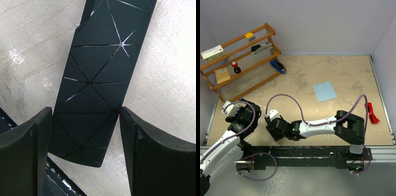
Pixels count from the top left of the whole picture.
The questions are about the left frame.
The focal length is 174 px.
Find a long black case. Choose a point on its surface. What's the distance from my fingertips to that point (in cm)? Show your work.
Where the fingertips would meet: at (86, 110), depth ≈ 15.0 cm
Long black case: at (103, 72), depth ≈ 13.6 cm
Forward = object depth − fingertip depth = 13.6 − 15.0 = -1.4 cm
Right of the fingertips ≈ 1.3 cm
Down from the fingertips ≈ -3.1 cm
Straight-line distance = √(forward² + right² + down²) = √((-1.4)² + 1.3² + (-3.1)²) = 3.6 cm
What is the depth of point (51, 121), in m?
0.142
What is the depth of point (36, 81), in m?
0.182
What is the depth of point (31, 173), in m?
0.094
